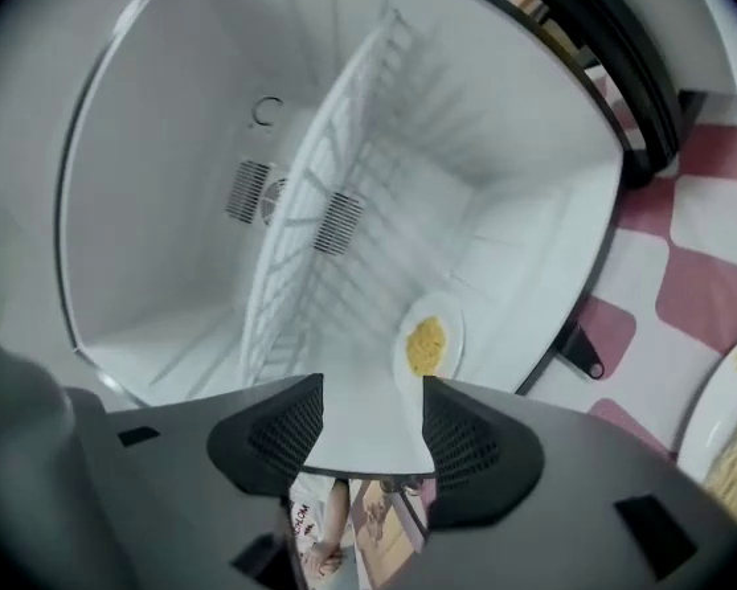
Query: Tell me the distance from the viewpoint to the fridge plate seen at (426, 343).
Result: 0.262 m.
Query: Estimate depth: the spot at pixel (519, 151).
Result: 0.158 m.
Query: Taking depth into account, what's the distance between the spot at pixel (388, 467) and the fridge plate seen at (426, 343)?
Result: 0.156 m.
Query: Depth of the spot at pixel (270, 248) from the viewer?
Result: 0.118 m.
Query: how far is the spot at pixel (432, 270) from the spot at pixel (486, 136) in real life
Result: 0.202 m.
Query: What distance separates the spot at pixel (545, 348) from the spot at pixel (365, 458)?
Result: 0.196 m.
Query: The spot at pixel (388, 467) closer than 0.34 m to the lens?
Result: Yes.
